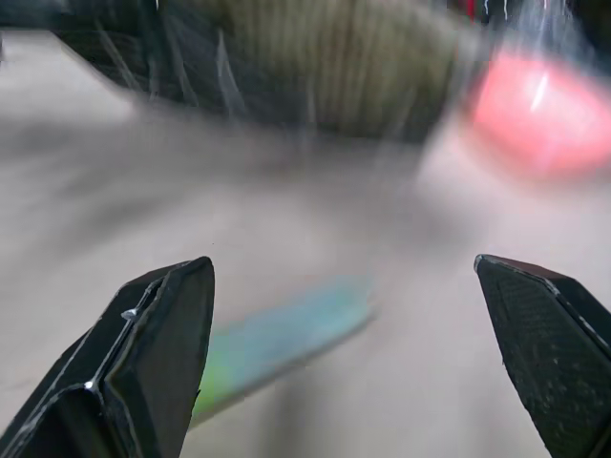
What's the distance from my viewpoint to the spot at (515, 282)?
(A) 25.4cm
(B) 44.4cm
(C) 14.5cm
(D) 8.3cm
(D) 8.3cm
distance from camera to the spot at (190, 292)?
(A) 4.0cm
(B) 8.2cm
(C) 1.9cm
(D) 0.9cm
(B) 8.2cm
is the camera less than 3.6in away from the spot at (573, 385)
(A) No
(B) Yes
(B) Yes
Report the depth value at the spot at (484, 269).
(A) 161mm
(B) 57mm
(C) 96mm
(C) 96mm
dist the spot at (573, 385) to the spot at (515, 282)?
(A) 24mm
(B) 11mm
(A) 24mm
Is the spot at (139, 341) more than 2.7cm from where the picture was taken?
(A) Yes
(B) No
(A) Yes
